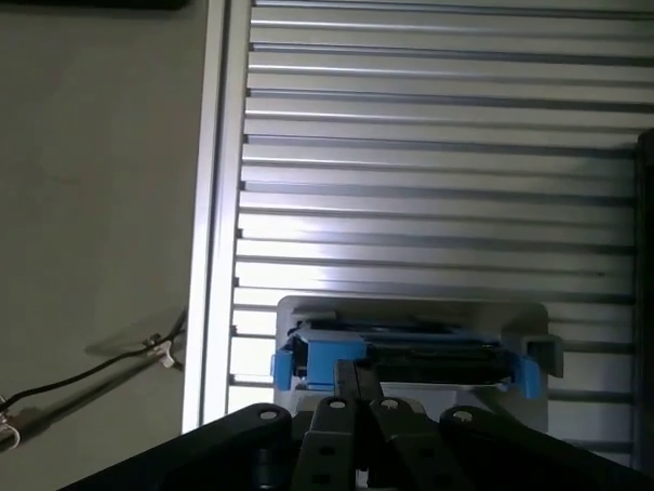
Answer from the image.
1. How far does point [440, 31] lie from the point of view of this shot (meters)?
Measured from the camera, point [440, 31] is 0.369 meters away.
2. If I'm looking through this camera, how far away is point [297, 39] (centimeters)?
Point [297, 39] appears at a camera distance of 37.1 centimeters.
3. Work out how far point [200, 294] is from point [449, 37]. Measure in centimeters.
As the crow flies, point [200, 294] to point [449, 37] is 30.4 centimeters.
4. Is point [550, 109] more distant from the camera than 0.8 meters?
No.
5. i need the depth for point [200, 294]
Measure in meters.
Along the camera's viewing axis, point [200, 294] is 0.350 meters out.
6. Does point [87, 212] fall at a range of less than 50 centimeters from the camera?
No.
